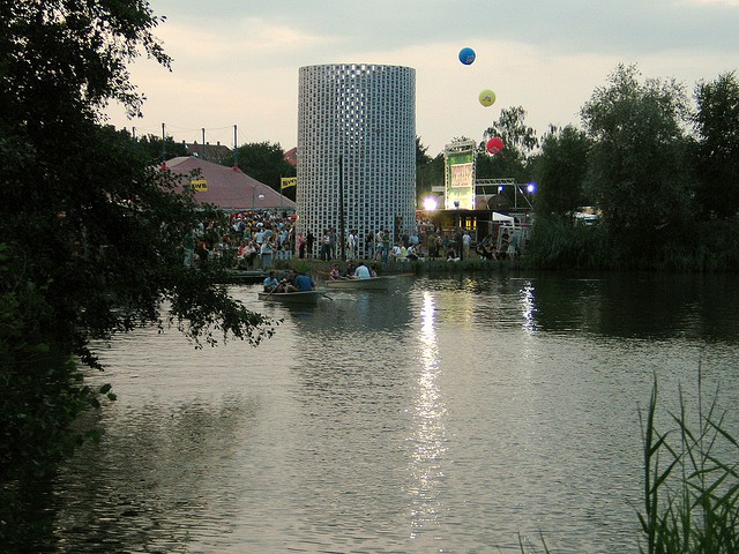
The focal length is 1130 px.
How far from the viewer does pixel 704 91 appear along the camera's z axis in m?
58.6

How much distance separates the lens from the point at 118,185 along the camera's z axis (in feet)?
47.3

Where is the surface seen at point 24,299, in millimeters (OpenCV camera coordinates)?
(-2248, 147, 7336)

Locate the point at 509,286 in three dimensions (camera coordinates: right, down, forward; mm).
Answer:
(5086, 356, 40781)

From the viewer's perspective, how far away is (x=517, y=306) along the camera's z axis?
31641mm

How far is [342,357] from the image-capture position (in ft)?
65.6

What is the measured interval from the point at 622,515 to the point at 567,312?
20.5 metres

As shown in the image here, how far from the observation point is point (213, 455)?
11.7 metres

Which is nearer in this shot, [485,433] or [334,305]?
[485,433]

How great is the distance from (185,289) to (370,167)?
36.7 m

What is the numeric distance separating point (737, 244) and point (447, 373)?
3945 cm

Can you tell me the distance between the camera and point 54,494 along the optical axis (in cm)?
1004

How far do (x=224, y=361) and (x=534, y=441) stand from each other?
8230mm

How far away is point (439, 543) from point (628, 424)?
5.47 m

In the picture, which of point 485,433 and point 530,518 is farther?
point 485,433

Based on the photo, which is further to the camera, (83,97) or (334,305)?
(334,305)

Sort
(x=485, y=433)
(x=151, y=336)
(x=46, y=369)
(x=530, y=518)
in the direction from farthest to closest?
(x=151, y=336), (x=485, y=433), (x=530, y=518), (x=46, y=369)

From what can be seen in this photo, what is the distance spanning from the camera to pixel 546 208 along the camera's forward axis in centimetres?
6975

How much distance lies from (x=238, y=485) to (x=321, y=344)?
37.9 feet

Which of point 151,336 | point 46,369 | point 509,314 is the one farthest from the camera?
point 509,314

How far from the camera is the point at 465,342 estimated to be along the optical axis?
22.6m

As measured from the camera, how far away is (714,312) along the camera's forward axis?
29.8 meters

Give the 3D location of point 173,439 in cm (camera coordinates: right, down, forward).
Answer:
(-218, 181, 1255)
